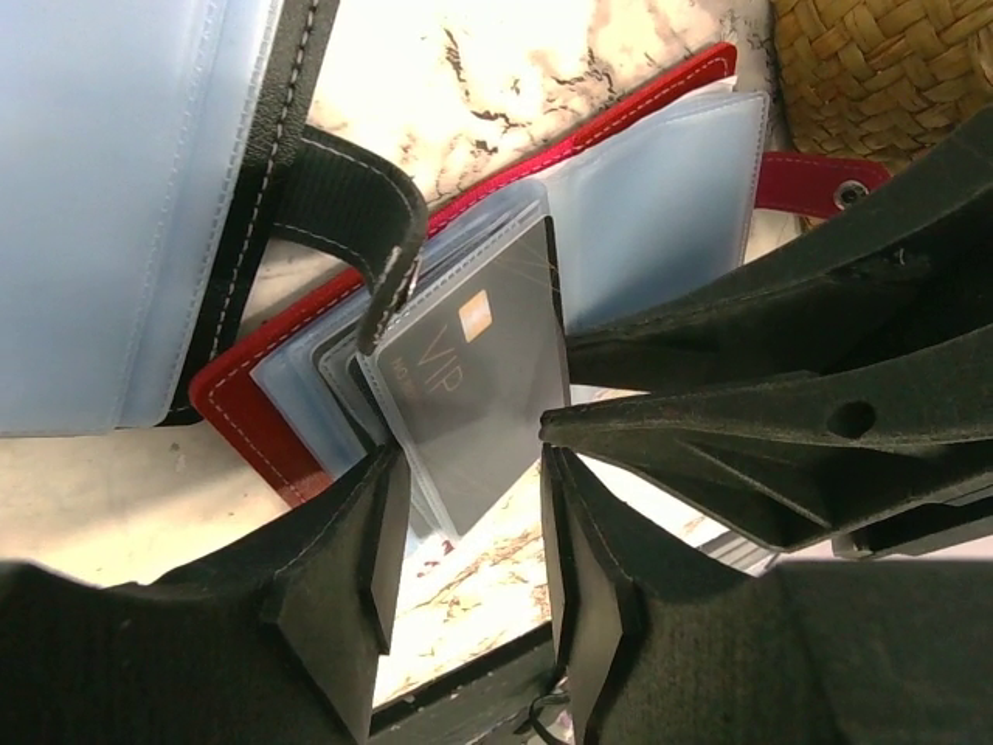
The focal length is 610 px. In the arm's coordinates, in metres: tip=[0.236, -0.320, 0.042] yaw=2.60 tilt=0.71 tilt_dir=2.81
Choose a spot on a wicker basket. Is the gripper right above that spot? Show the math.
Wicker basket: at (880, 73)
Spot straight below the gripper: (454, 438)
Offset right in the image ≈ 0.126 m
Offset up in the image ≈ 0.069 m
Image right, in the arm's axes = (cos(yaw), sin(yaw)) = (cos(2.60), sin(2.60)) = (-0.857, 0.516)
Image up, in the arm's axes = (-sin(yaw), cos(yaw)) = (-0.516, -0.857)
Move = offset right × image right + offset up × image up = 0.126 × (-0.857, 0.516) + 0.069 × (-0.516, -0.857) = (-0.144, 0.006) m
Target = tip + move = (0.236, -0.320) + (-0.144, 0.006) = (0.092, -0.314) m
Distance to move = √((-0.144)² + 0.006²) = 0.144 m
Lined up (within 0.02 m)? 0.144 ≥ 0.02, so no
